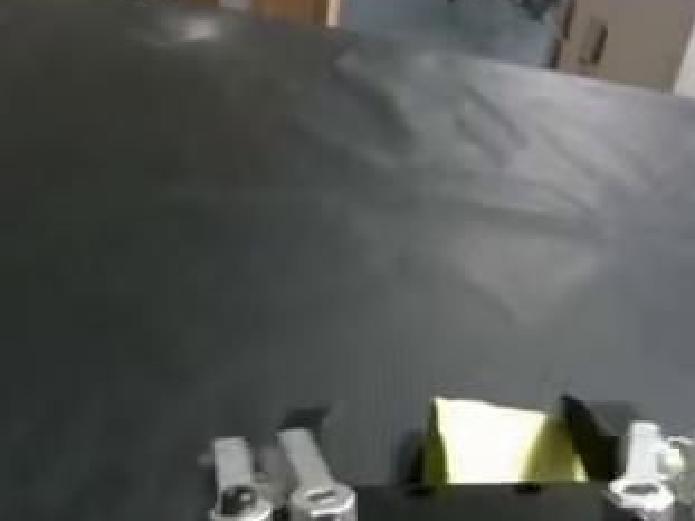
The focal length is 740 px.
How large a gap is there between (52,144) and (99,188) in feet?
0.141

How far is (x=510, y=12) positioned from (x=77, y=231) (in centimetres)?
318.5

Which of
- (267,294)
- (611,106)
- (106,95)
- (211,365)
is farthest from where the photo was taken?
(611,106)

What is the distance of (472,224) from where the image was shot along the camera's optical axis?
0.332m

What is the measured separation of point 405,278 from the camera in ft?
0.970

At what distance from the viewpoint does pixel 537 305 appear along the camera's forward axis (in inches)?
11.46

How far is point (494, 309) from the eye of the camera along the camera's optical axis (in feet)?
0.939

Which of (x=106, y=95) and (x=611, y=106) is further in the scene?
(x=611, y=106)

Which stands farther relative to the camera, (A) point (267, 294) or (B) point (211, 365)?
(A) point (267, 294)

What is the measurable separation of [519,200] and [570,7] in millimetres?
1416

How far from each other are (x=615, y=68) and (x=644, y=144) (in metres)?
1.000

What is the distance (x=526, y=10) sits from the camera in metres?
3.232

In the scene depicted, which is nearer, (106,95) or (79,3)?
(106,95)

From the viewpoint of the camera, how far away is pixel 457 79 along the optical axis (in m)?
0.458

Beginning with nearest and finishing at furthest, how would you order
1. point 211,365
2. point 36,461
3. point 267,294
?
point 36,461 < point 211,365 < point 267,294

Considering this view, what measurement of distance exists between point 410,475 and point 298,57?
0.973 ft

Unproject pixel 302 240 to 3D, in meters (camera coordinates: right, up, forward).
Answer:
(-0.018, 0.008, 0.309)

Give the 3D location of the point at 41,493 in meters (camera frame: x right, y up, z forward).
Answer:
(-0.081, -0.062, 0.207)

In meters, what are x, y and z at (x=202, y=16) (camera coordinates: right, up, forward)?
(-0.093, 0.158, 0.484)

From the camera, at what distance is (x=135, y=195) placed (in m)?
0.321

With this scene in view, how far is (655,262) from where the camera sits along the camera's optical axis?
1.059 ft

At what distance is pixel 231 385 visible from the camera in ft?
0.800

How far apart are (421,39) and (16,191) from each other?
8.595 ft
